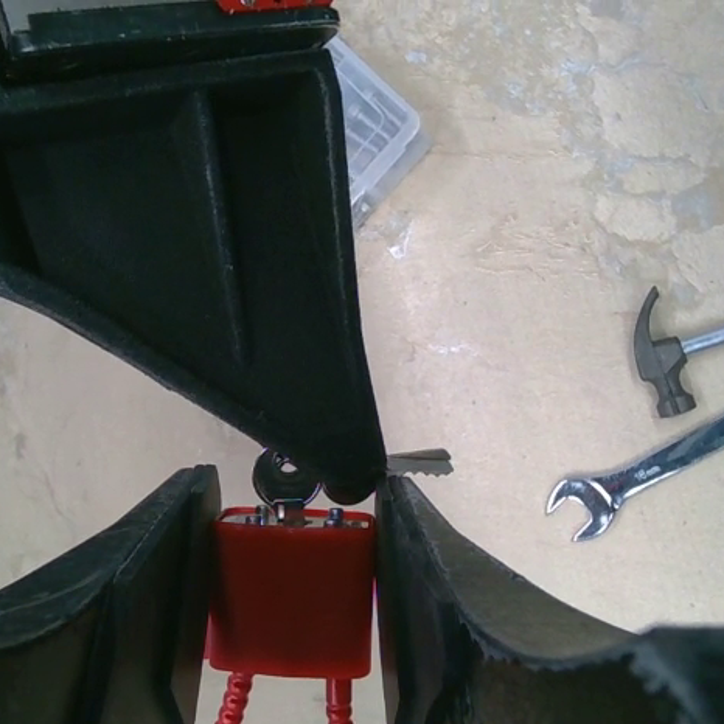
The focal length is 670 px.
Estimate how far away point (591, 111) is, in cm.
36.8
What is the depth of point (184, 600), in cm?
10.7
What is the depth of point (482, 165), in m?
0.40
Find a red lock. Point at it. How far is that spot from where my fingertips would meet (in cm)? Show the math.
Where the fingertips would meet: at (295, 488), depth ≈ 14.8 cm
Red lock: at (295, 567), depth ≈ 12.9 cm
Ahead = object depth − fingertip depth = 12.9 − 14.8 = -1.9 cm
Right of the fingertips ≈ 0.1 cm
Down from the fingertips ≈ 1.2 cm
Total distance = √(ahead² + right² + down²) = √((-1.9)² + 0.1² + 1.2²) = 2.2 cm
